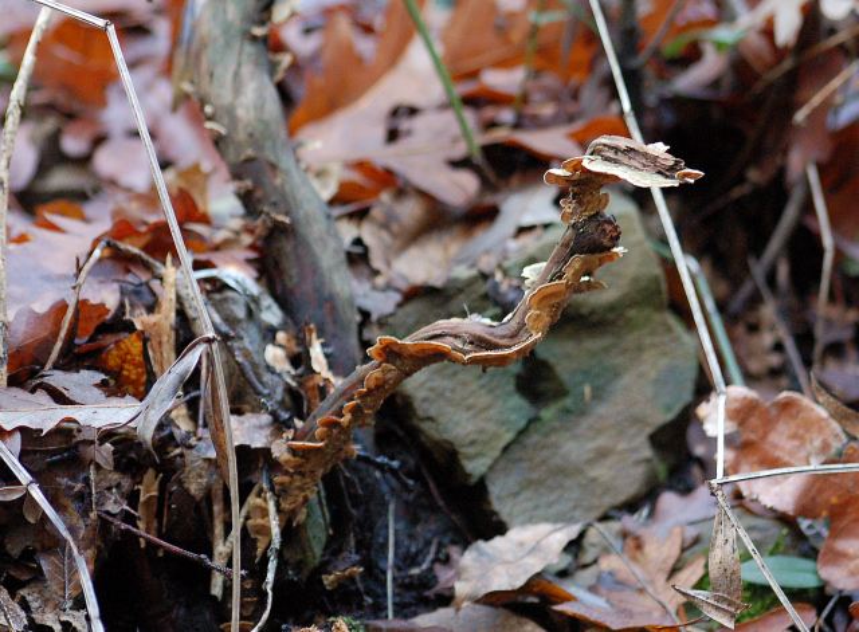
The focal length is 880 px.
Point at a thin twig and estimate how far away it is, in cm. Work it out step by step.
Position in the image: (827, 256)
Edges: (814, 163), (819, 364)
Apparent size = √((819 - 814)² + (364 - 163)²) = 201 px
Real size ≈ 11.9 cm
Depth = focal length × real size / apparent size = 880 × 11.9 / 201 = 52.1 cm
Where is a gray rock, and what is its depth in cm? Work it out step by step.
Position in the image: (561, 389)
Edges: (459, 475), (666, 301)
Apparent size = √((666 - 459)² + (475 - 301)²) = 270 px
Real size ≈ 13.8 cm
Depth = focal length × real size / apparent size = 880 × 13.8 / 270 = 45.0 cm
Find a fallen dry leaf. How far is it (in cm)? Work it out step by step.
Position in the image: (510, 558)
Edges: (454, 587), (580, 523)
Apparent size = √((580 - 454)² + (587 - 523)²) = 141 px
Real size ≈ 6.1 cm
Depth = focal length × real size / apparent size = 880 × 6.1 / 141 = 38.1 cm
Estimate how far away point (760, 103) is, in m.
0.567
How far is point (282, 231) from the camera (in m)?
0.405
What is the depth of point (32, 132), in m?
0.626
